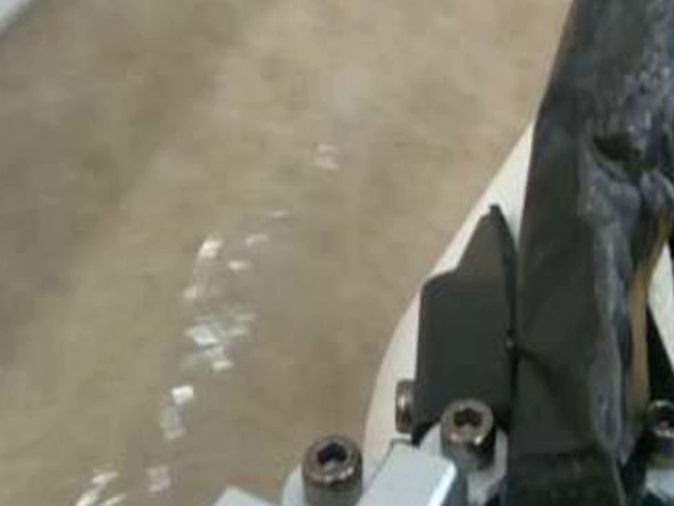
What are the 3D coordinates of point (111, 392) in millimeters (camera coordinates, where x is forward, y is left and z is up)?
(421, 127, -60)

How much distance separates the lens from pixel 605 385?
0.280ft

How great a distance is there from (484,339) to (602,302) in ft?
0.069

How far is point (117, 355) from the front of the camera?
1.408 ft

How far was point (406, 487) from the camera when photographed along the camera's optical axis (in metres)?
0.084

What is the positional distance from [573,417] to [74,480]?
368mm

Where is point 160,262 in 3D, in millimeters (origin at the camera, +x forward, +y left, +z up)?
(453, 108, -4)

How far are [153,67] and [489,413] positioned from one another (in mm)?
453

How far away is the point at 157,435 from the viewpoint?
414 millimetres

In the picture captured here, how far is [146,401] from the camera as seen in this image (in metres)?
0.421

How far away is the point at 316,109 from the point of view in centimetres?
51.7

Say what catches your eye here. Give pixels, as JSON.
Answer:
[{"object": "black bag", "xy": [606, 98]}]

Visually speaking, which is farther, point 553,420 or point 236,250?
point 236,250

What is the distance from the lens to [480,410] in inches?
3.78

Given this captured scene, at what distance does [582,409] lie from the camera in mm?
85

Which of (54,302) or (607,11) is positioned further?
(54,302)

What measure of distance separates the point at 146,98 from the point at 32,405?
17.1 cm
